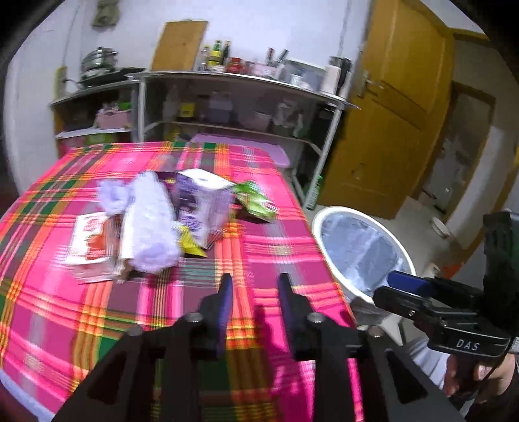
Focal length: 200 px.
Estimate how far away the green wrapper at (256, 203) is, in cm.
27.1
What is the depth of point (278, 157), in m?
1.006
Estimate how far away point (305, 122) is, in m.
1.196
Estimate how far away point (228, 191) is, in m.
0.193
